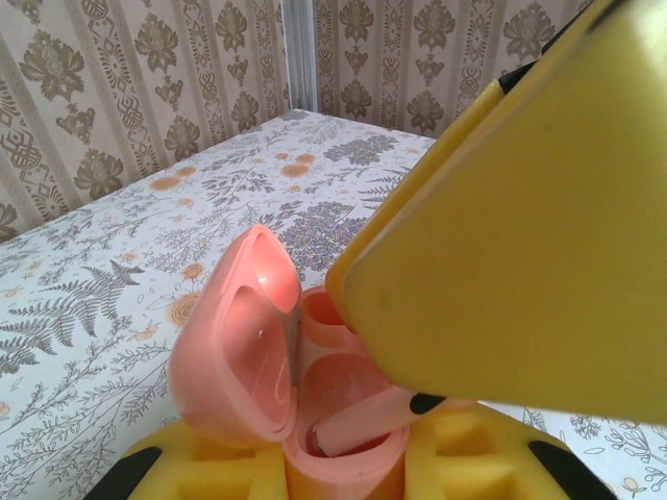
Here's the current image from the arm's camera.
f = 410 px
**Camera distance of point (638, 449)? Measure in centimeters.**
26.0 cm

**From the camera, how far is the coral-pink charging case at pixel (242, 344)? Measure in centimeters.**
6.8 cm

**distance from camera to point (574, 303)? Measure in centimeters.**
3.3 cm

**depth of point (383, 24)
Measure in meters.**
0.670 m

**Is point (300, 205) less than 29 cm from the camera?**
no

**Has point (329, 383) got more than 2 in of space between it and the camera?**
yes

